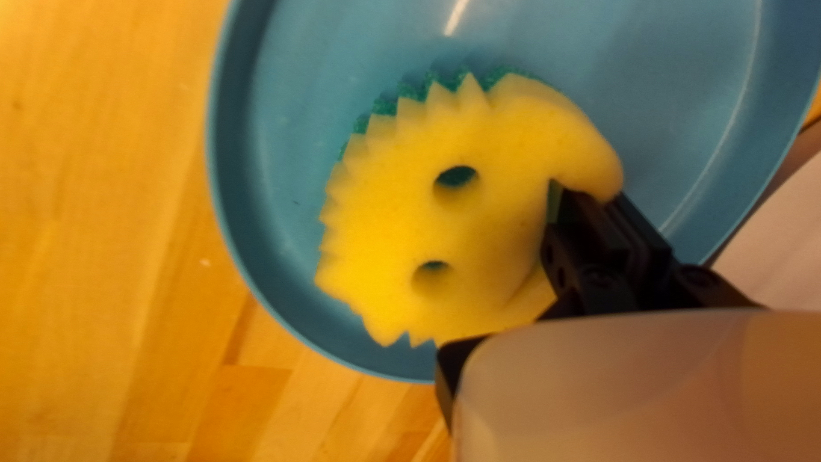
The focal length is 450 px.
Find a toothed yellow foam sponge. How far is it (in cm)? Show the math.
Pixel: (434, 212)
Edge pixels: (378, 341), (535, 79)
Size in pixels = √((535 − 378)² + (341 − 79)²) = 305 px
True size ≈ 10.3 cm
Depth = focal length × true size ÷ size in pixels = 450 × 10.3 ÷ 305 = 15.2 cm
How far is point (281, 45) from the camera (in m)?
0.14
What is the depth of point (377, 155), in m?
0.13
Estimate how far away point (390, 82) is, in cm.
16.3
